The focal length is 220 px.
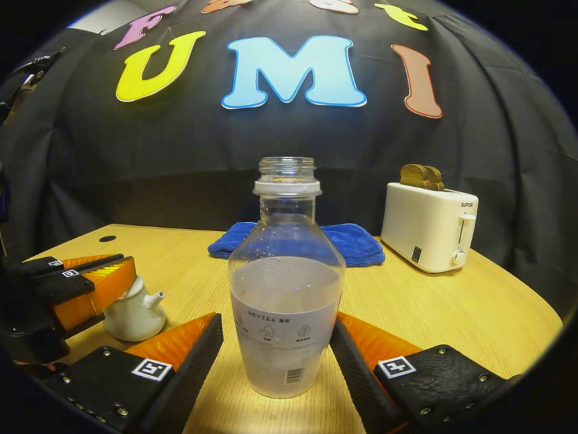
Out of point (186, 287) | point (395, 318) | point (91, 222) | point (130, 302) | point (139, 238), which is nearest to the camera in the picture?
point (130, 302)

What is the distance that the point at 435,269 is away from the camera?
28.9 centimetres

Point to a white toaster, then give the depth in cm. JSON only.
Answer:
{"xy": [429, 225], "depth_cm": 29.4}

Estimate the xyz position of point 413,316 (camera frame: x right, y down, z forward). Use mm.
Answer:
(157, 135, 201)

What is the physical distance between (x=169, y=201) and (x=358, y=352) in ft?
1.873

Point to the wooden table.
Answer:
(446, 312)

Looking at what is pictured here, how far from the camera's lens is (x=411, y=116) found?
41.6 centimetres

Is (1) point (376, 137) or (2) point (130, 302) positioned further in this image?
(1) point (376, 137)

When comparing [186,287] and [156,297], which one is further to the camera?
[186,287]

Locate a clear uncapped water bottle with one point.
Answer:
(286, 292)

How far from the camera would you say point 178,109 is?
0.432 m

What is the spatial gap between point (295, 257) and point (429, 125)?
22.63 inches

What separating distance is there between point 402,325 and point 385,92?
544mm

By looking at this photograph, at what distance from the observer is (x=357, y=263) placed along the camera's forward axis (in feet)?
1.138

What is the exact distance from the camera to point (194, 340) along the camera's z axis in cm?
9.3

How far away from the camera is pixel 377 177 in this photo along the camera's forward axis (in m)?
0.463

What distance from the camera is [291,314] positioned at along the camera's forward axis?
3.37 inches

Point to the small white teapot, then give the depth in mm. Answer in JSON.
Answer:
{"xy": [135, 316], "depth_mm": 139}

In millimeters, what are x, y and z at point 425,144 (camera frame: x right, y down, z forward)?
(354, -212, 435)

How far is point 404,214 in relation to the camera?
37.0 cm

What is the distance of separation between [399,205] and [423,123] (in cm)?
28.2
